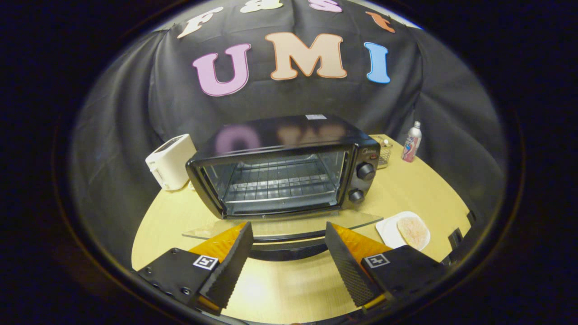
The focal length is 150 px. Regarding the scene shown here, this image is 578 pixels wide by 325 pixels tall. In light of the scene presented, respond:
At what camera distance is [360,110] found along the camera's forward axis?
65.5 centimetres

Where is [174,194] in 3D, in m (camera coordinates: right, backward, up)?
(-0.429, -0.406, -0.111)

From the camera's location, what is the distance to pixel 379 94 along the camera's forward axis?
58.7 cm

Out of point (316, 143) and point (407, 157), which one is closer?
point (316, 143)

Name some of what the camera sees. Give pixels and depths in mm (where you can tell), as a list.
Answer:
- small wire basket (384, 153)
- wire rack (275, 183)
- black toaster oven (289, 167)
- white toaster (170, 161): 379 mm
- white square plate (387, 231): 252 mm
- light wood table (406, 189): 359 mm

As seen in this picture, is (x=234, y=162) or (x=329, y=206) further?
(x=329, y=206)

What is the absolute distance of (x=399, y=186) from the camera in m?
0.38

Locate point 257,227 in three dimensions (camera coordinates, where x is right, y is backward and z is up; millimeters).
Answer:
(-80, -305, -155)

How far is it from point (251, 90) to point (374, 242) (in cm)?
71.0

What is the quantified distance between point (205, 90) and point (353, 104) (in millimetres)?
734

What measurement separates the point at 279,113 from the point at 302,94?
0.15 metres

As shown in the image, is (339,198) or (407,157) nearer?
(339,198)

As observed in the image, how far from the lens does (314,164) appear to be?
16.56 inches

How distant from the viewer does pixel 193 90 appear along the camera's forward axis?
0.51 meters

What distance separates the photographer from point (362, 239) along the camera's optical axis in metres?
0.10

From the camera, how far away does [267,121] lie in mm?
346

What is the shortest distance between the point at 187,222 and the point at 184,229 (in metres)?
0.03

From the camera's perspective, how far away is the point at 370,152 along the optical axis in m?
0.22
